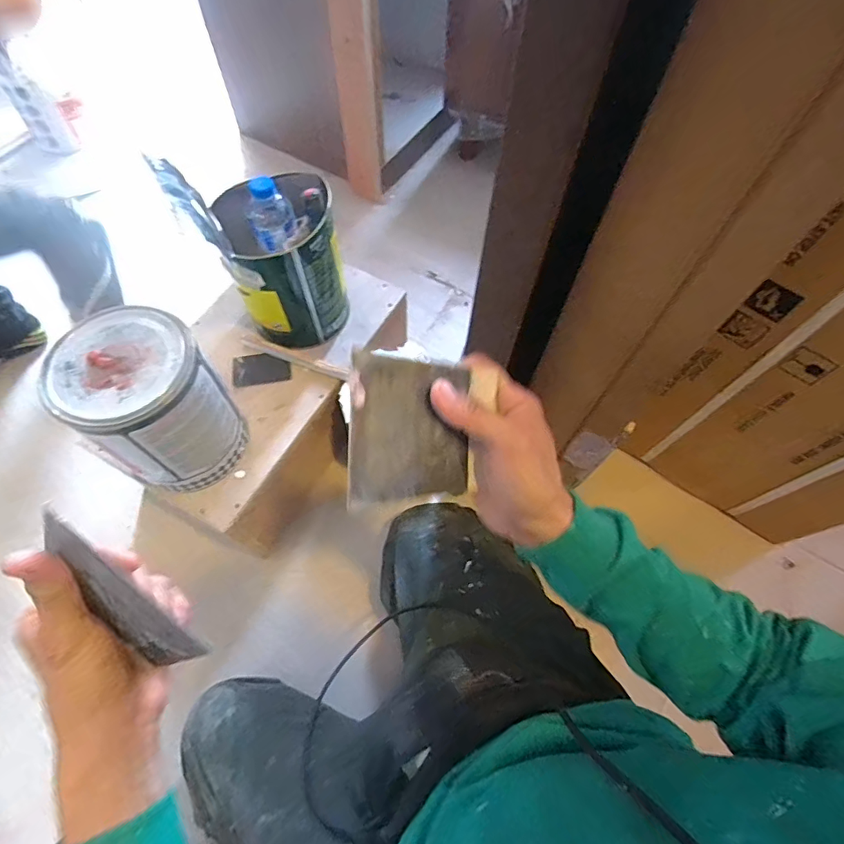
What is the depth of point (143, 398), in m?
0.530
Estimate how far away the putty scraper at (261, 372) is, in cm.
75.0
